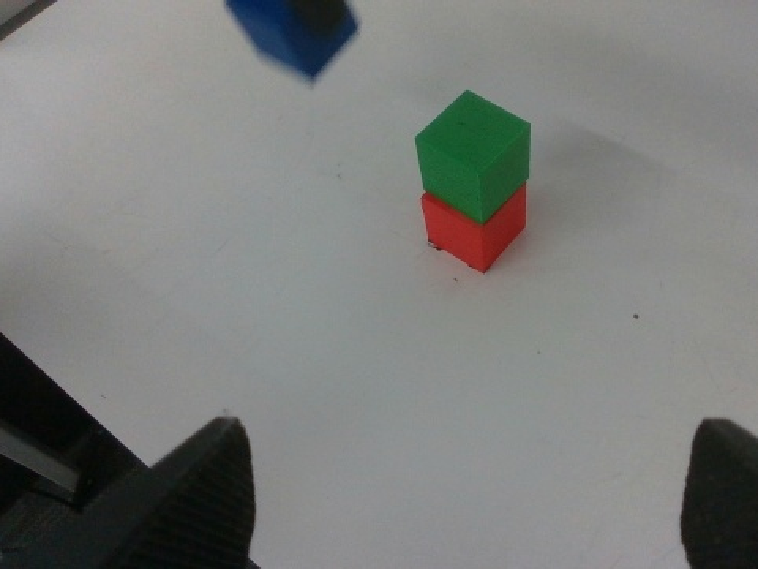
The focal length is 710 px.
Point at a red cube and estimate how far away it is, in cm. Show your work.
Location: (476, 242)
Edges: (428, 234), (525, 225)
Size in the image = √((525 − 428)² + (234 − 225)²) = 97 px
True size ≈ 6.7 cm
Depth = focal length × true size / size in the image = 710 × 6.7 / 97 = 49.0 cm
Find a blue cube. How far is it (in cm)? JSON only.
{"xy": [299, 30], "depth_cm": 37.0}
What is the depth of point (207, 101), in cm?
59.5
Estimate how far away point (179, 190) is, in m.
0.544
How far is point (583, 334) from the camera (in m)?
0.452
